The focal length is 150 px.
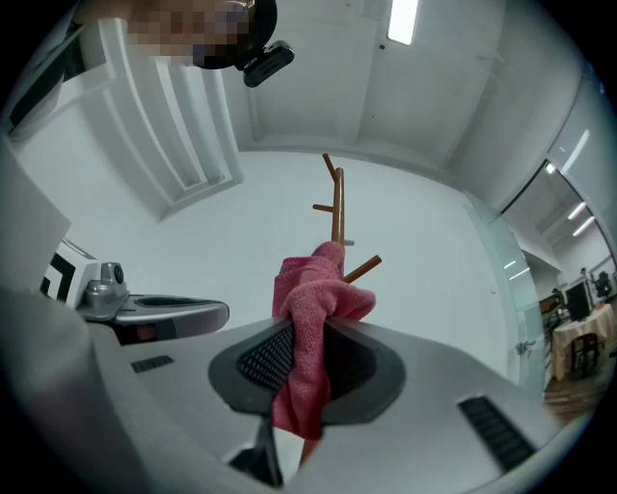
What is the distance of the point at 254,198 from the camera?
80.6cm

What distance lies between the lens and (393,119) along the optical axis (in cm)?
126.4

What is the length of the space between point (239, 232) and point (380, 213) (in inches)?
30.21

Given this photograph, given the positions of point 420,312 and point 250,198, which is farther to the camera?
point 250,198

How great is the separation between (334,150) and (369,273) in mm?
1522

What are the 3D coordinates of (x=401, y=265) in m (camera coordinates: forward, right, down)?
(0.603, 0.433, 0.098)

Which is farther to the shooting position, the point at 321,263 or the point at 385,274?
the point at 385,274

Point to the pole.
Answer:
(337, 208)

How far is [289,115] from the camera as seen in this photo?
1375 mm

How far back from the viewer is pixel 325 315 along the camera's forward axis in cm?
10.0

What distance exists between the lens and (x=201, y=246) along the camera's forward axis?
24.31 inches

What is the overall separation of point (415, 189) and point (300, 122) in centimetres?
148.7

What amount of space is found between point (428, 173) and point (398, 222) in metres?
1.49

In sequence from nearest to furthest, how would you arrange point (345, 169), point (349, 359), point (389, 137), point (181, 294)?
1. point (349, 359)
2. point (181, 294)
3. point (345, 169)
4. point (389, 137)

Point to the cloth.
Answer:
(313, 299)

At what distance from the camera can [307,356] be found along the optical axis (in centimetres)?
8.7

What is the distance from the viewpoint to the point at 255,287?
1.762ft

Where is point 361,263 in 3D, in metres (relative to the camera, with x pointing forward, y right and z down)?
(0.606, 0.230, 0.084)

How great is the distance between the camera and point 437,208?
0.86 meters
